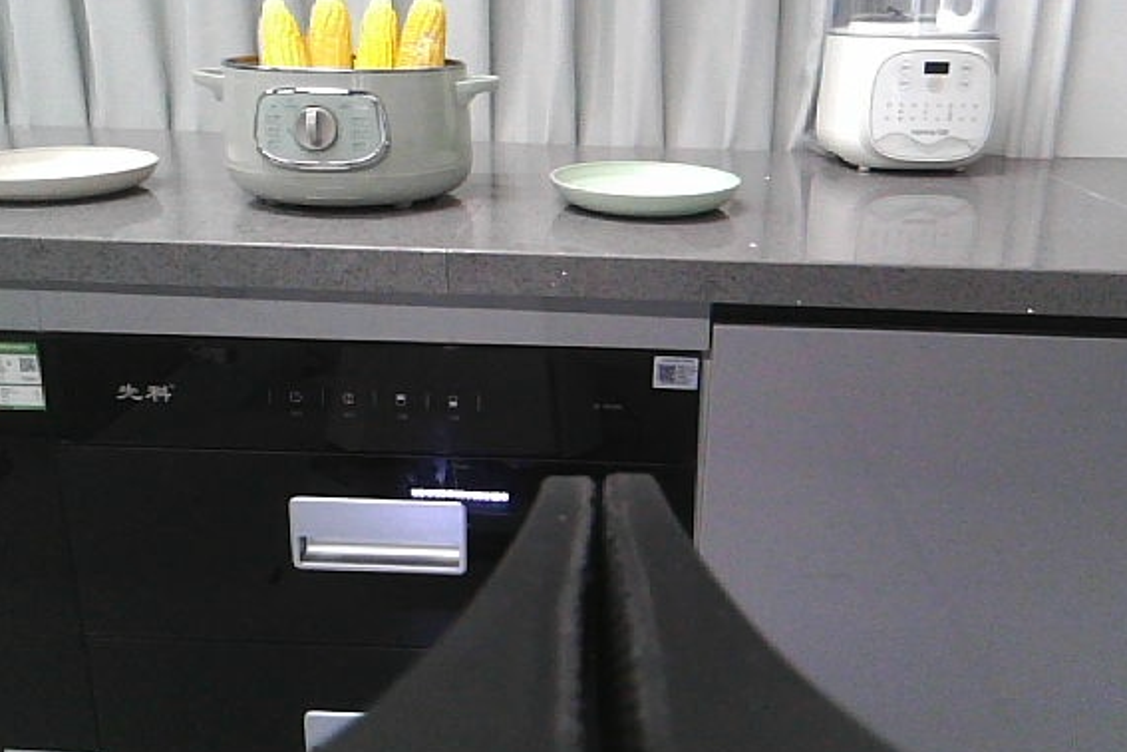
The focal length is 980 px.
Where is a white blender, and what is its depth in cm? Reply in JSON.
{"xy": [911, 24], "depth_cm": 121.2}
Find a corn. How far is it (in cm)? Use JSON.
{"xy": [378, 36], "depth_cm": 105.1}
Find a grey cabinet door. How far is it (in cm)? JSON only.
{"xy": [941, 552], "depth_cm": 90.2}
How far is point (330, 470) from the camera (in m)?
0.900
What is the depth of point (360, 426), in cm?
88.6
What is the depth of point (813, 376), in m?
0.853
